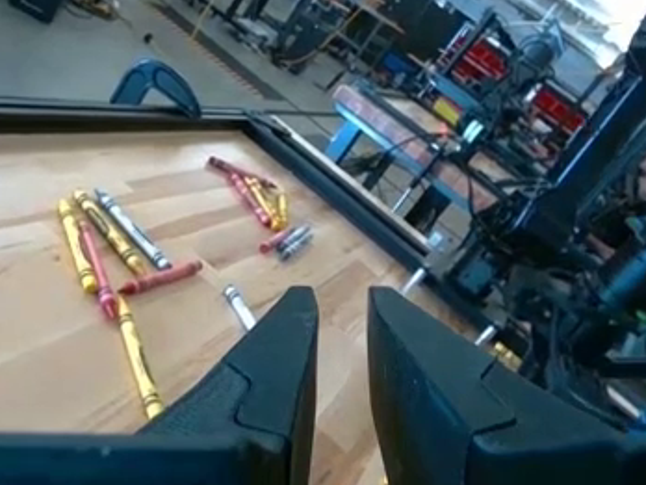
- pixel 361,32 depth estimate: 4559 mm
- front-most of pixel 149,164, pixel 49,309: pixel 49,309
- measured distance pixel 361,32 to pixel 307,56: 455 mm
